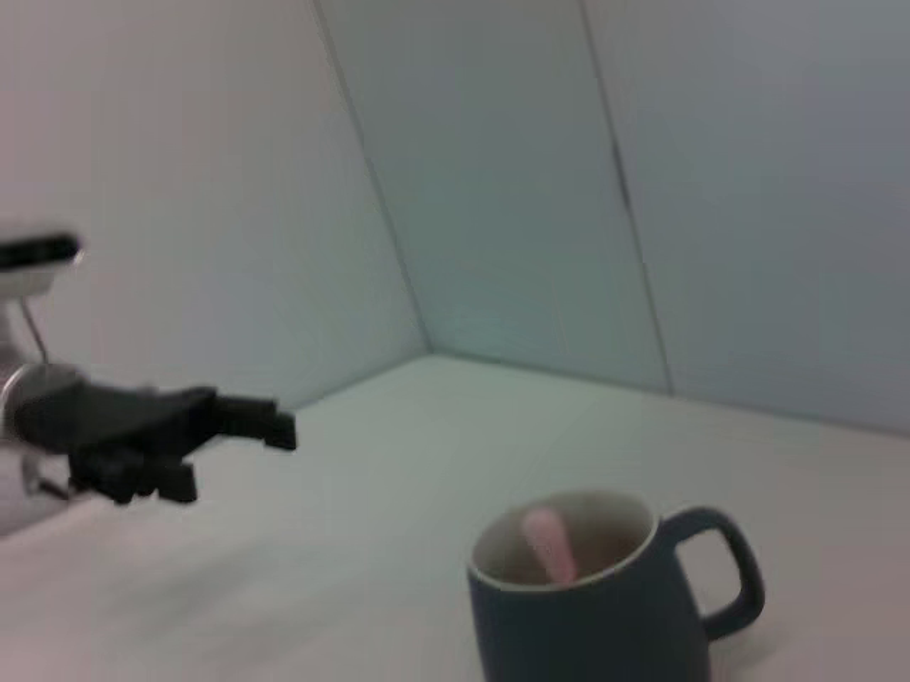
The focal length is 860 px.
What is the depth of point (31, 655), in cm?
56.4
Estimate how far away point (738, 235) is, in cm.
57.6
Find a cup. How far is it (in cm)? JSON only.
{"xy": [605, 598], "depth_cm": 31.1}
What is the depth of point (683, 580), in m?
0.339
